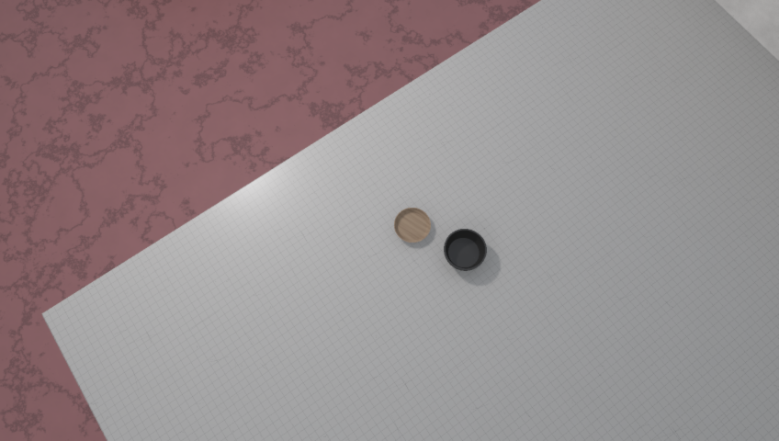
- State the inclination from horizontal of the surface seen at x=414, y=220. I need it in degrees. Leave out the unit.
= 0
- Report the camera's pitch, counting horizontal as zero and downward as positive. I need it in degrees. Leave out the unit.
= 72
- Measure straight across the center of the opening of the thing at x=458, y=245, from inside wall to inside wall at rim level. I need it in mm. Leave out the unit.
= 56
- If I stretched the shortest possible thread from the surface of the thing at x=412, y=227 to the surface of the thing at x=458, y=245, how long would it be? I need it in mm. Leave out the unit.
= 28
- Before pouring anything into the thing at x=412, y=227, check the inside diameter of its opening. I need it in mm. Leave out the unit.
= 51
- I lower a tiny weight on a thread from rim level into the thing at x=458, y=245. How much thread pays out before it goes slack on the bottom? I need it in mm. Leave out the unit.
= 19
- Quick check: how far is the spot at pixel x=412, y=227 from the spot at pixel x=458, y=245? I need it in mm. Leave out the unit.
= 73
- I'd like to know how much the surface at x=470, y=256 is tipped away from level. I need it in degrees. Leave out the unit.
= 0
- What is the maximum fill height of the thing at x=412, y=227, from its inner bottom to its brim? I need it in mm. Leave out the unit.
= 7
